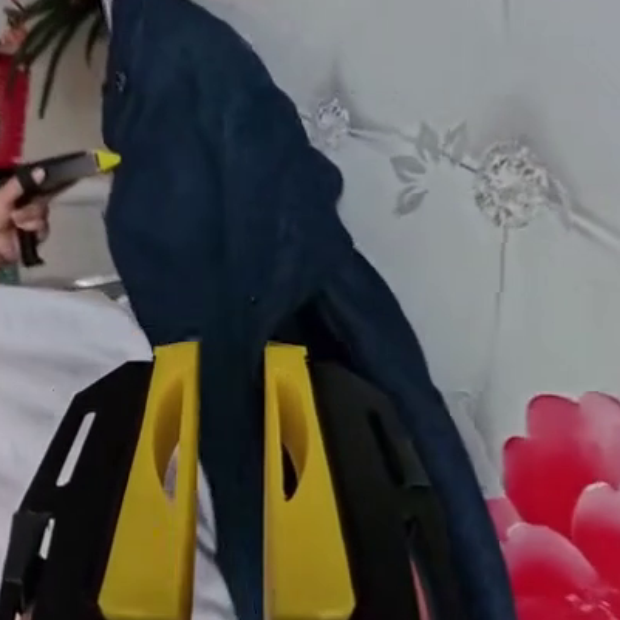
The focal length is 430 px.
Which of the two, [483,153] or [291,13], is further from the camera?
[291,13]

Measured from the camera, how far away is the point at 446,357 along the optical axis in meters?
0.201

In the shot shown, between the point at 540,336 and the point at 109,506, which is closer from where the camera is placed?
the point at 109,506

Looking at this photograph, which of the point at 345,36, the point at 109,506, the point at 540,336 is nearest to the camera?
the point at 109,506

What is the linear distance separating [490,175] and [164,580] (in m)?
0.187

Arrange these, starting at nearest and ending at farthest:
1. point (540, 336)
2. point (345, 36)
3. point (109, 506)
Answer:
point (109, 506), point (540, 336), point (345, 36)

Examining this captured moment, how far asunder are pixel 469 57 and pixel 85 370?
0.340m

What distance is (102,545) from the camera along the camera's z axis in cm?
5.9

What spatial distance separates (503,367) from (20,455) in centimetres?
31.3

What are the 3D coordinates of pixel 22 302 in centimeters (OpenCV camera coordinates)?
(-25.1, -1.2, 32.5)

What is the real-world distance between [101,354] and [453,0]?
0.350 metres

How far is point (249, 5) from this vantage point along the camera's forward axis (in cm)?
29.1

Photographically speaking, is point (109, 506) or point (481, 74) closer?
point (109, 506)

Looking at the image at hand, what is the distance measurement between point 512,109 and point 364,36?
0.099 m

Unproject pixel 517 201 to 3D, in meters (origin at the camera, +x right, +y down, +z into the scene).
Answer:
(0.087, -0.045, 0.171)

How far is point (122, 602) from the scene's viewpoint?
0.169ft

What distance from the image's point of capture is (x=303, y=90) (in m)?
0.258

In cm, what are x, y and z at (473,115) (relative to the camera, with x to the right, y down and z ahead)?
(7.5, -8.6, 18.1)

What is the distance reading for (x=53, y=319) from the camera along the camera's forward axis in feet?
1.087

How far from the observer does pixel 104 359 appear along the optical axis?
1.108 ft

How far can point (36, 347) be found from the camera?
0.311m

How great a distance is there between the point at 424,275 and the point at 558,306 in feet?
0.216

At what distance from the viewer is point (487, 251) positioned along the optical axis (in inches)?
7.21
